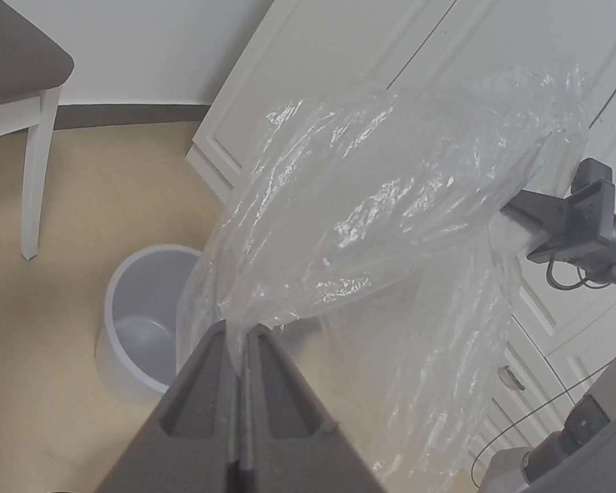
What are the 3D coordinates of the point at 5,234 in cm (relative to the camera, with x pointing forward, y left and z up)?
(40.1, 60.8, -1.4)

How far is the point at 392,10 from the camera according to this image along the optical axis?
0.536 m

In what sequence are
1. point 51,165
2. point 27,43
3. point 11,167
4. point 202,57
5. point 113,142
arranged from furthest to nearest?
1. point 202,57
2. point 113,142
3. point 51,165
4. point 11,167
5. point 27,43

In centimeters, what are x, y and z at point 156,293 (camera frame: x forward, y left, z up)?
(50.1, 27.4, -9.9)

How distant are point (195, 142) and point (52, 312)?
27.27 inches

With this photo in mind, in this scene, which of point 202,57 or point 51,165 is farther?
point 202,57

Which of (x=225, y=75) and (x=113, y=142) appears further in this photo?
(x=225, y=75)

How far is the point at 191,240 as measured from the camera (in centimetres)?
77.1

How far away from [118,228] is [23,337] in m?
0.342

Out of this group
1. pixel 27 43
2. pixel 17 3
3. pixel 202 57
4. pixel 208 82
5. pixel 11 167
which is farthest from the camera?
pixel 208 82

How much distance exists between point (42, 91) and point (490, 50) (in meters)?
0.812

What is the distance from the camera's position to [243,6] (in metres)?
0.773

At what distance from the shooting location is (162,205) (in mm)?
764

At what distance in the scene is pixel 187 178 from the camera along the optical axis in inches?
35.45

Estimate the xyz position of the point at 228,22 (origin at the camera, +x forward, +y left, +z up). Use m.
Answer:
(0.793, 0.248, 0.772)

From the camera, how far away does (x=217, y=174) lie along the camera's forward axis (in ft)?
2.990

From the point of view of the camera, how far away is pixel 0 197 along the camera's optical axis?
0.415 m

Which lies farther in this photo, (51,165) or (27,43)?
(51,165)

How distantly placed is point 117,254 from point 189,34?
2.371 ft

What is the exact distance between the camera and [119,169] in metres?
0.714

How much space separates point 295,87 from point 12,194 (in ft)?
2.510

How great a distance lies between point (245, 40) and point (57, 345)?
45.87 inches

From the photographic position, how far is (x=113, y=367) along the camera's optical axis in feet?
1.130
